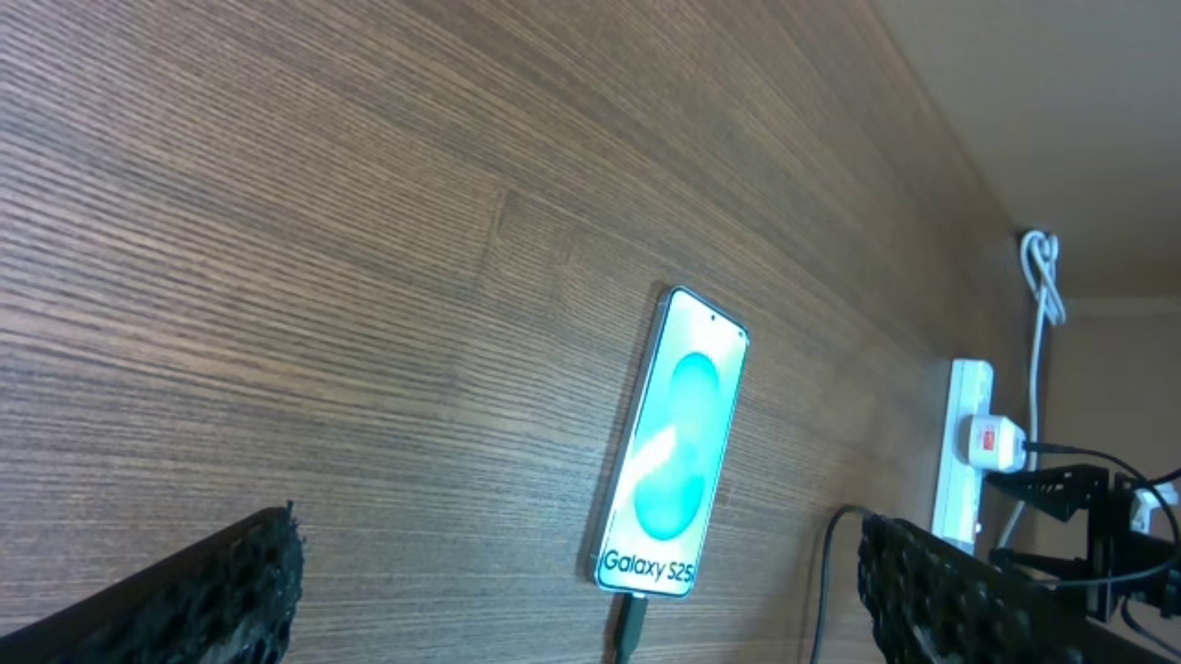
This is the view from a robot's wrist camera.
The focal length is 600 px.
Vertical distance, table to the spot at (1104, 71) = 119 millimetres
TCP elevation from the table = 129 millimetres
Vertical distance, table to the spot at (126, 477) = 0 millimetres
